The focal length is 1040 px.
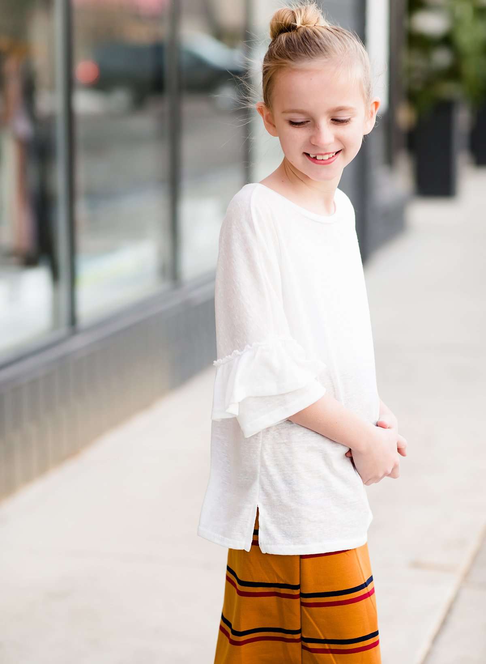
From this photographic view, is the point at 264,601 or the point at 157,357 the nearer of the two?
the point at 264,601

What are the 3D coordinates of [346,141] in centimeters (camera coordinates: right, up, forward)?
(19, 34, 187)

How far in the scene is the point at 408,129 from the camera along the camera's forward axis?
1881 cm

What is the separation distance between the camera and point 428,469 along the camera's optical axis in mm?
4461

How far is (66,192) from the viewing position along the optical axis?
15.8 feet

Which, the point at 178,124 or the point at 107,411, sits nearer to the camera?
the point at 107,411

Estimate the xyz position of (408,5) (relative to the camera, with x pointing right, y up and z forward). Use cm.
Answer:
(252, 498, 1584)

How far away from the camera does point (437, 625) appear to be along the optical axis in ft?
10.2

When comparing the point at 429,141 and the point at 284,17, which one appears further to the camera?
the point at 429,141

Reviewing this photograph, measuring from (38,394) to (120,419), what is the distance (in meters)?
0.82

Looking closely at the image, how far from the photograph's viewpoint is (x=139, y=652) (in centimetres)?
297

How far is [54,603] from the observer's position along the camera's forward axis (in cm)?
327

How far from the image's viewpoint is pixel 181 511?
3996 mm

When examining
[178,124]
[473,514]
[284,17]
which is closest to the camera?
[284,17]

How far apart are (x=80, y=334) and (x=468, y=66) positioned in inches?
503

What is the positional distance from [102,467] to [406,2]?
1116cm

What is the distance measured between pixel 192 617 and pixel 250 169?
4313 millimetres

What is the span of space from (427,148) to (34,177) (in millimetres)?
10264

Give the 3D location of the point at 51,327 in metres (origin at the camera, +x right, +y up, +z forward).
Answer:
(-0.88, 0.02, 4.75)

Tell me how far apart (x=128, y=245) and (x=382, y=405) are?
3998mm

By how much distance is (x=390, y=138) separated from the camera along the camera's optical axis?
11602mm

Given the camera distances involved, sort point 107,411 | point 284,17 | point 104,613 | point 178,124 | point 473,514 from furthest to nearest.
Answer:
point 178,124, point 107,411, point 473,514, point 104,613, point 284,17

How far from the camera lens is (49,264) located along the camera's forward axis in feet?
16.6
